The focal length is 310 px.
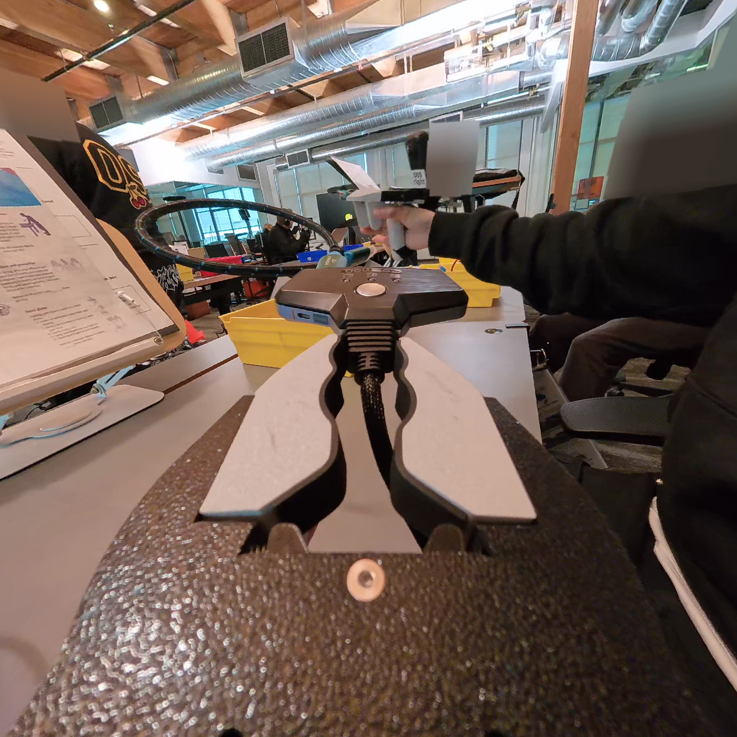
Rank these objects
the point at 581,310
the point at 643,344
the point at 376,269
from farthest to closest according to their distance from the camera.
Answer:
the point at 643,344 > the point at 581,310 > the point at 376,269

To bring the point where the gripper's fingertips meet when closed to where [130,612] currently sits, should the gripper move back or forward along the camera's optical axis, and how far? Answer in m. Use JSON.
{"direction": "back", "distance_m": 0.094}

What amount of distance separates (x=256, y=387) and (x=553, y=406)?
0.645 meters

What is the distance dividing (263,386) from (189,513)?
0.139ft

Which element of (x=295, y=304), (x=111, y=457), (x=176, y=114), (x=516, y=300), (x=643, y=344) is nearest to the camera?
(x=295, y=304)

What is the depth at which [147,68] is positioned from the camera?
12.930 feet

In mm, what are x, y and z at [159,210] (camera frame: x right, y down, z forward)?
(-143, -109, 212)

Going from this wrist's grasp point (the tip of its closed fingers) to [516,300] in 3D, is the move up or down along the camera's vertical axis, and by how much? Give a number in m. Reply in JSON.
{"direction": "up", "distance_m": 0.182}

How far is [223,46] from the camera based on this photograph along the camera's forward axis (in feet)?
11.774

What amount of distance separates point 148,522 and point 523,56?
19.627 feet

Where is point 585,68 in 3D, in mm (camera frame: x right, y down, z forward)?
(1965, -2716, 2804)

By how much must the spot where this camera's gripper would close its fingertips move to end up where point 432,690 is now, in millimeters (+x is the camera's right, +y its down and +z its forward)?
(8, 51, -104)

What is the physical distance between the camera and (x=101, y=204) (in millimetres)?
1161

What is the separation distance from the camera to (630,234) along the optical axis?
0.368m

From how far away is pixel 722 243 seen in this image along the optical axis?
30.9 cm

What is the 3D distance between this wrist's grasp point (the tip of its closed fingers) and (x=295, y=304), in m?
0.045

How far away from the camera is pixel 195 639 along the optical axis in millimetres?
43

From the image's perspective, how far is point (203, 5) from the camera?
325.8 centimetres

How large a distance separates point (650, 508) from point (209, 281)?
2243mm

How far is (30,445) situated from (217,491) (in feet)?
1.853

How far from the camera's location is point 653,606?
0.225 metres

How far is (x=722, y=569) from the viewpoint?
0.201 meters

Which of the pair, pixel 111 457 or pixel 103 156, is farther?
pixel 103 156

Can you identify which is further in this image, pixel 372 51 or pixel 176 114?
pixel 176 114

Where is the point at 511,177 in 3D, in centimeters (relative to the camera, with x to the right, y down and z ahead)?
(112.3, -149.3, 242.2)

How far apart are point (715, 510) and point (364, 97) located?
6399mm

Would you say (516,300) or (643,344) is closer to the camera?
(516,300)
